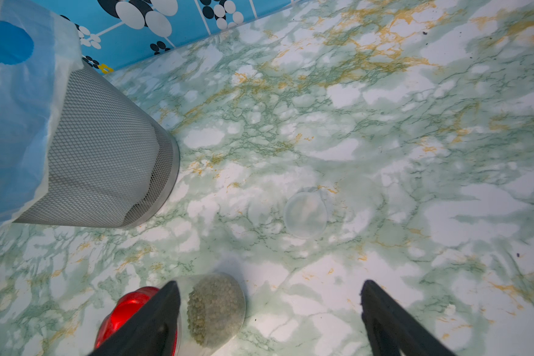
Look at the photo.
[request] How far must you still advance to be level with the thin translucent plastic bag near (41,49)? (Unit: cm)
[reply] about 10.1 cm
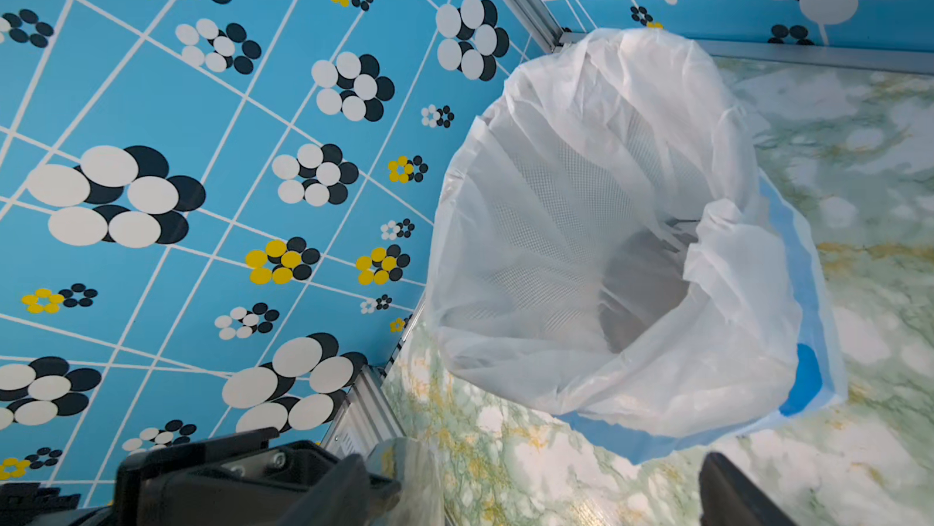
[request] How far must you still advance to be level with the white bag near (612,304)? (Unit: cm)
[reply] about 32.9 cm
